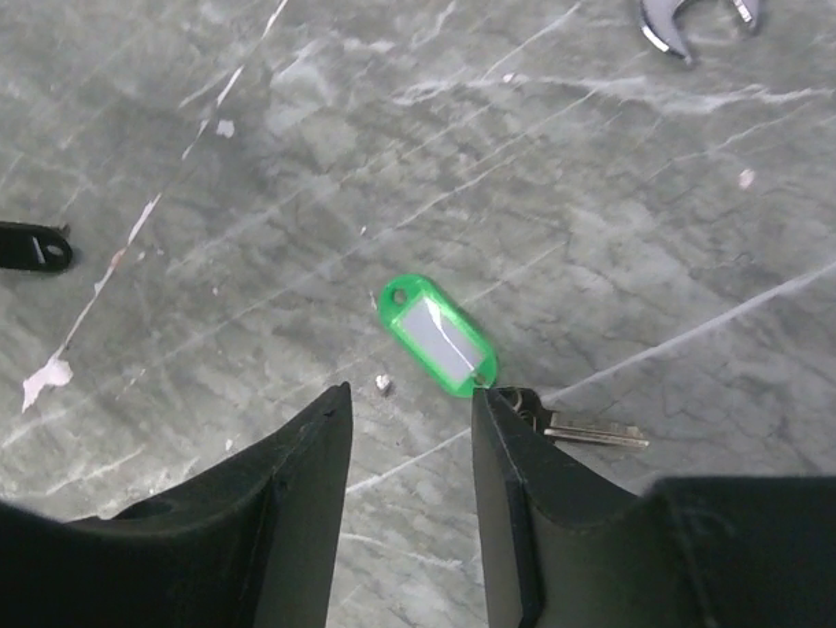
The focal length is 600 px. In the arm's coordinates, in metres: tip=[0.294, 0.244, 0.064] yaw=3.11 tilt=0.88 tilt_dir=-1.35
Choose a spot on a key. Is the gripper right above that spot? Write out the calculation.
Key: pixel (559, 425)
Spot straight below the gripper: (462, 379)
Offset right in the image: about 0.031 m
Offset up in the image: about -0.014 m
Image right, in the arm's axes = (cos(yaw), sin(yaw)) = (cos(3.11), sin(3.11)) = (-1.000, 0.032)
Image up, in the arm's axes = (-sin(yaw), cos(yaw)) = (-0.032, -1.000)
Move = offset right * image right + offset up * image up = 0.031 * (-1.000, 0.032) + (-0.014) * (-0.032, -1.000) = (-0.031, 0.015) m
Goal = tip + move = (0.294, 0.244) + (-0.031, 0.015) = (0.263, 0.259) m
Length of the move = sqrt((-0.031)^2 + 0.015^2) = 0.034 m
Lined up (within 0.02 m)? 0.034 >= 0.02, so no
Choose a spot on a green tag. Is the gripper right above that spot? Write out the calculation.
Green tag: pixel (422, 318)
Spot straight below the gripper: (462, 379)
Offset right in the image: about -0.014 m
Offset up in the image: about 0.021 m
Image right, in the arm's axes = (cos(yaw), sin(yaw)) = (cos(3.11), sin(3.11)) = (-1.000, 0.032)
Image up, in the arm's axes = (-sin(yaw), cos(yaw)) = (-0.032, -1.000)
Move = offset right * image right + offset up * image up = -0.014 * (-1.000, 0.032) + 0.021 * (-0.032, -1.000) = (0.013, -0.021) m
Goal = tip + move = (0.294, 0.244) + (0.013, -0.021) = (0.307, 0.223) m
Length of the move = sqrt(0.013^2 + (-0.021)^2) = 0.025 m
Lined up (within 0.02 m)? 0.025 >= 0.02, so no
